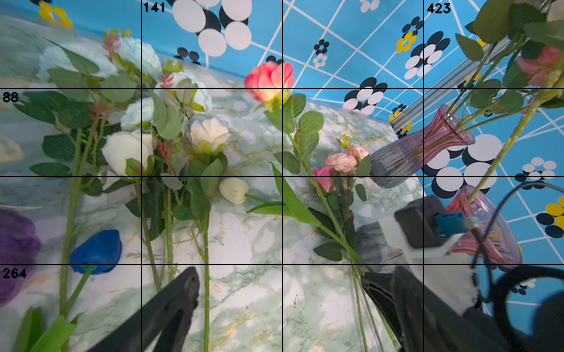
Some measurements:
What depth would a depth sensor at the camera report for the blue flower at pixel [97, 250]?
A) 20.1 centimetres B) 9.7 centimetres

A

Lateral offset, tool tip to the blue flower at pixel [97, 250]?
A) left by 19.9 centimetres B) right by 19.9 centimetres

A

